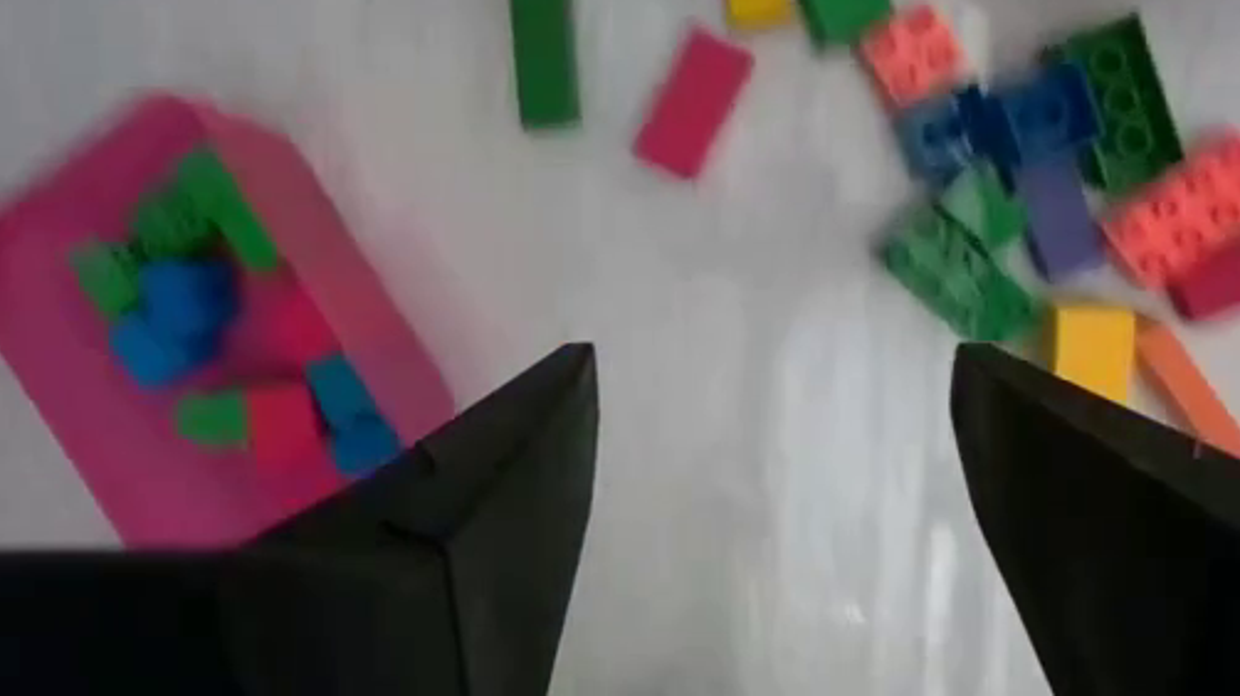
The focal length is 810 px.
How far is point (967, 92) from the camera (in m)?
0.316
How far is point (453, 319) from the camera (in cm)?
36.6
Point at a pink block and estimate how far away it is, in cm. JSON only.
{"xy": [695, 102], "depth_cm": 33.4}
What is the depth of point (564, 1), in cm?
33.9
